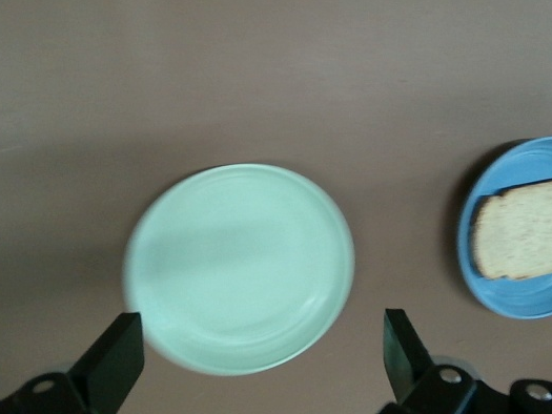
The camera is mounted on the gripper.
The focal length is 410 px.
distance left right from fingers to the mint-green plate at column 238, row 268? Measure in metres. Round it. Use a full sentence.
The sideways correction needed to align the end effector with the mint-green plate at column 238, row 268 is 0.04 metres to the left.
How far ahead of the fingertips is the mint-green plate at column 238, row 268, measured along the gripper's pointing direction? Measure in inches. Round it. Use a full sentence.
Only counting the approach direction, the mint-green plate at column 238, row 268 is forward of the fingertip plane by 8 inches.
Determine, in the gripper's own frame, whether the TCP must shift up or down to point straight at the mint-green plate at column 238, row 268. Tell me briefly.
You'd move down.
